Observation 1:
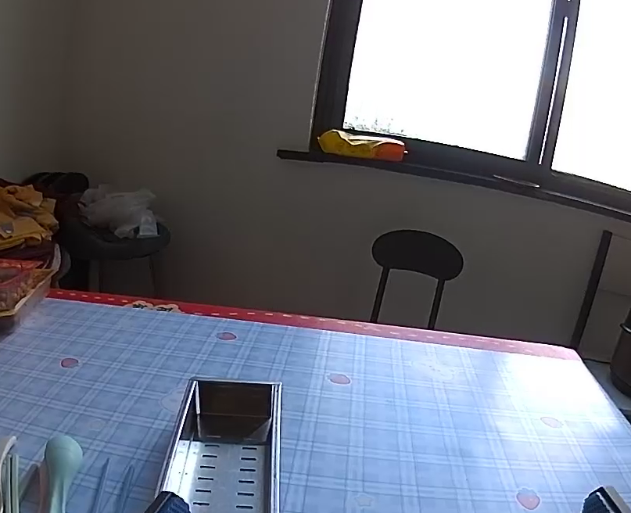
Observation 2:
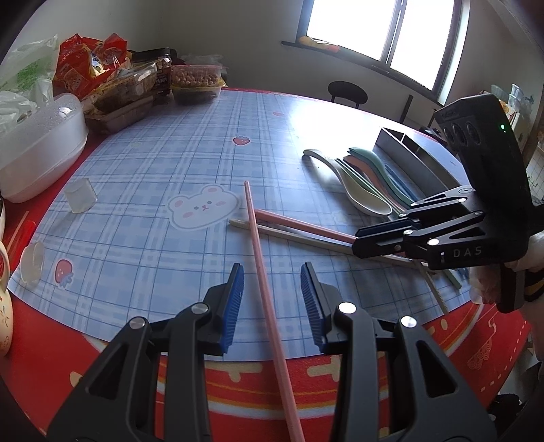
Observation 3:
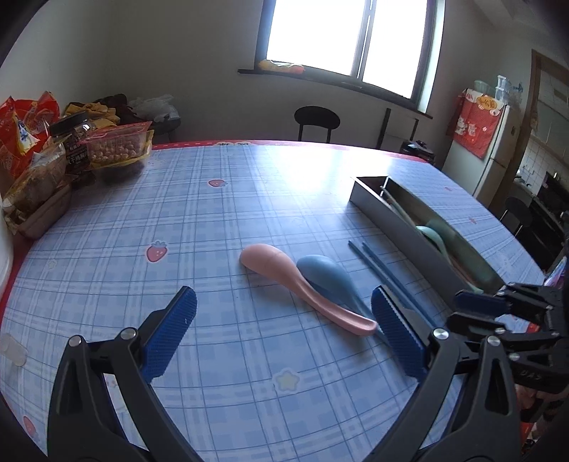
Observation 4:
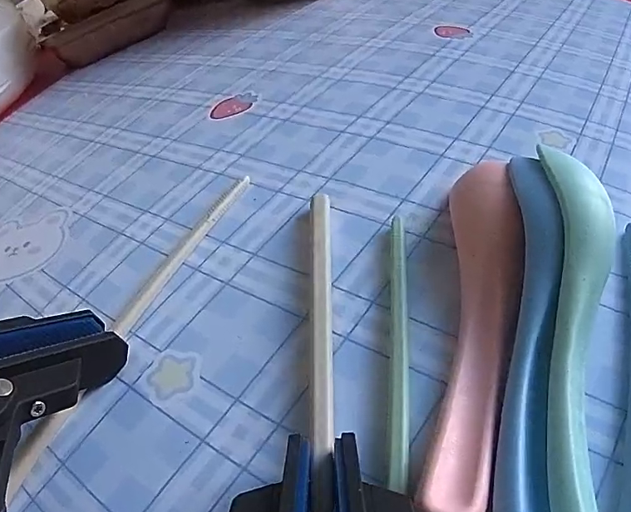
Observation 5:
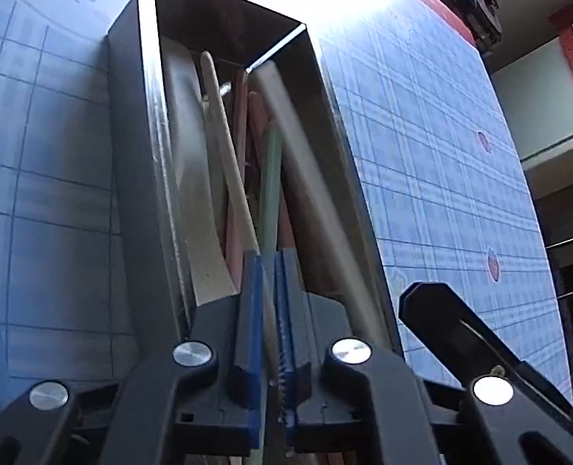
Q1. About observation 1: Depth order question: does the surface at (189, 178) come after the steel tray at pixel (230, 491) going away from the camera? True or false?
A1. true

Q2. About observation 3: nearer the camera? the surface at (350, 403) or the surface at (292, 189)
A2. For the surface at (350, 403) versus the surface at (292, 189), closer to the camera is the surface at (350, 403).

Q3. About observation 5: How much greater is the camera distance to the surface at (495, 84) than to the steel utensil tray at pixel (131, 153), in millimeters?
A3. The extra depth of the surface at (495, 84) over the steel utensil tray at pixel (131, 153) is 1588 millimetres.

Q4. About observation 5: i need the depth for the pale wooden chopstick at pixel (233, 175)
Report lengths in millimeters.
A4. The pale wooden chopstick at pixel (233, 175) has a depth from the camera of 167 millimetres.

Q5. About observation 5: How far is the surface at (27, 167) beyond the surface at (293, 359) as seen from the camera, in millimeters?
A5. The depth gap between the surface at (293, 359) and the farther surface at (27, 167) is 44 millimetres.

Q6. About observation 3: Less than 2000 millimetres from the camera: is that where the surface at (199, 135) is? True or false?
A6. true

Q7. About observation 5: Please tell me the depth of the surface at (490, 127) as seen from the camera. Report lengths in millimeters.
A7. The z-distance from the camera to the surface at (490, 127) is 500 millimetres.

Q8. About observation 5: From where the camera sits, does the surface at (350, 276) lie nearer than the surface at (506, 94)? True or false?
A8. true

